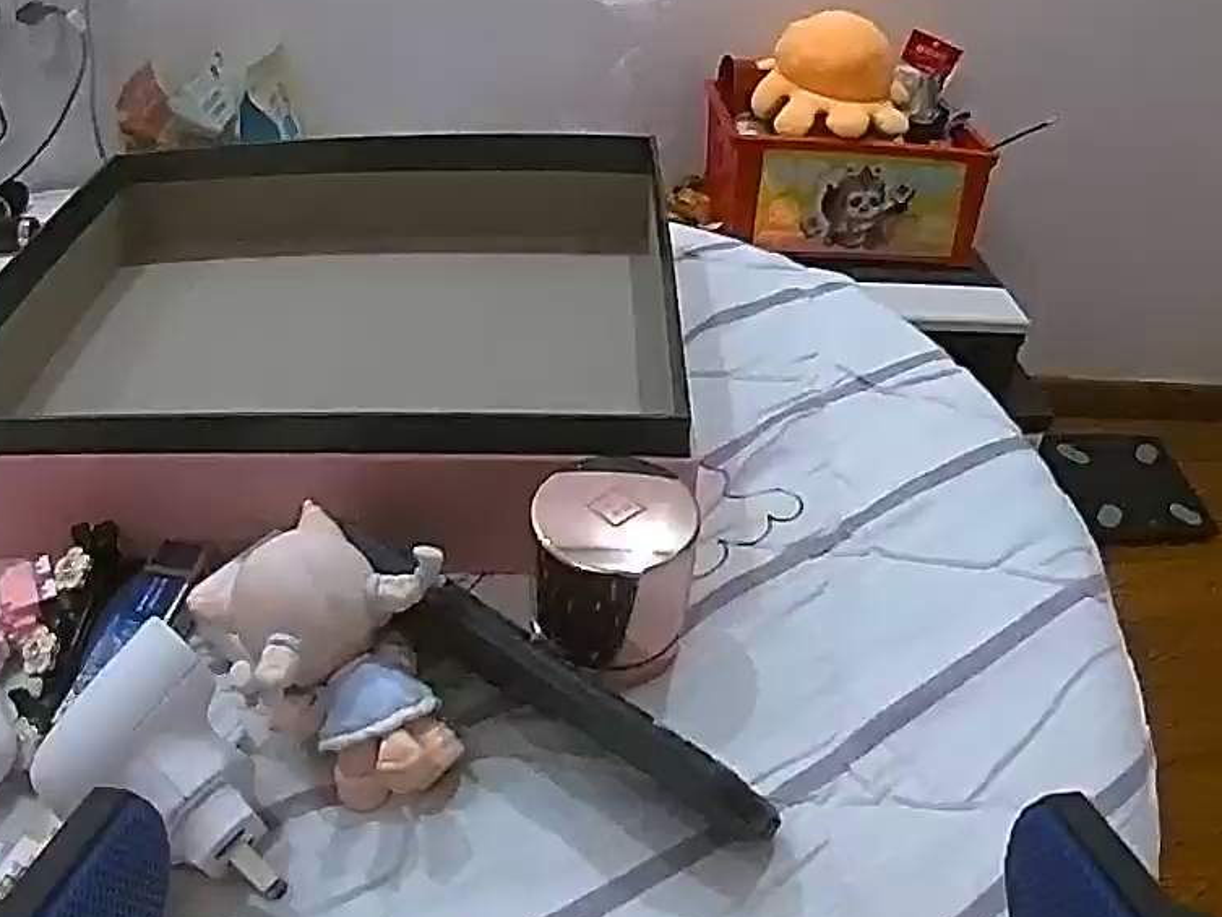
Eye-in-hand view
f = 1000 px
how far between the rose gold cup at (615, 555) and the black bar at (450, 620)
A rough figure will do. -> about 2 in
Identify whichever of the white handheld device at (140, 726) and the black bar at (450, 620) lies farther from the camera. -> the black bar
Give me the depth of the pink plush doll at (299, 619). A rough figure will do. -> about 10 in
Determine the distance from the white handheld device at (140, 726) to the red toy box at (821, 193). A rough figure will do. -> about 42 in
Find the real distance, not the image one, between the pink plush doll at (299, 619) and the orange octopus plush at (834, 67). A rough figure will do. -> about 41 in
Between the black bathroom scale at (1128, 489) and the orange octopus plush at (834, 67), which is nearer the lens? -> the orange octopus plush
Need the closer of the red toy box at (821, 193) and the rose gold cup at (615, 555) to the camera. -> the rose gold cup
